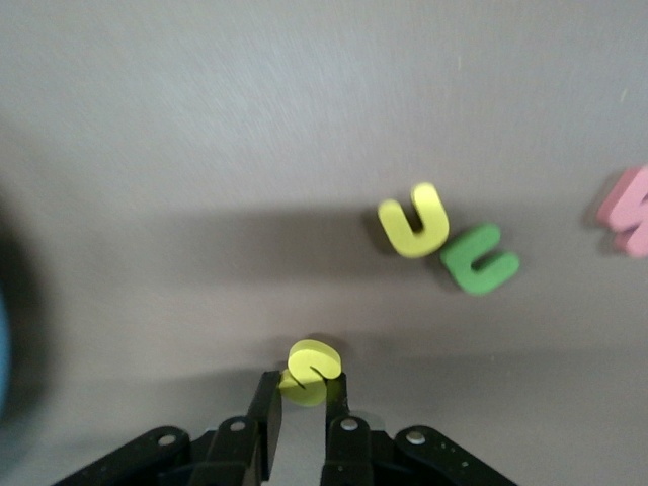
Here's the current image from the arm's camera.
Query: Quick check: how far is pixel (451, 60) from the yellow arch at (415, 224)? (Unit: cm) Roughly is fine. Just the number.
Result: 6
Query: Depth reading at the yellow arch at (415, 224)? (Unit: cm) Roughly is fine. Just the number.
Result: 16
Query: So how far away from us is the green arch at (464, 269) in this picture? (Unit: cm) Roughly is fine. Just the number.
Result: 15
Query: depth of pixel (400, 77)
(Unit: cm) Roughly is fine. Just the number.
Result: 14
Query: I want to know how far pixel (300, 382) is from the camera. (Unit: cm) Roughly is fine. Just the number.
Result: 15
Query: Compute the depth of pixel (462, 403) in camera coordinates. (Unit: cm) Roughly is fine. Just the number.
Result: 17
